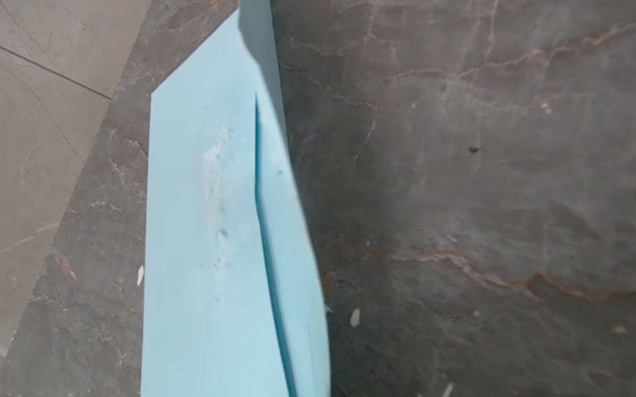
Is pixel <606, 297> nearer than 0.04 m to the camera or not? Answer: No
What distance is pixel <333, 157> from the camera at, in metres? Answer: 0.137 m
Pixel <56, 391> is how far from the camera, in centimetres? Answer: 23.7 cm
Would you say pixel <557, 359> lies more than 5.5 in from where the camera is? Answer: No
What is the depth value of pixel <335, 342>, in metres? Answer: 0.117 m
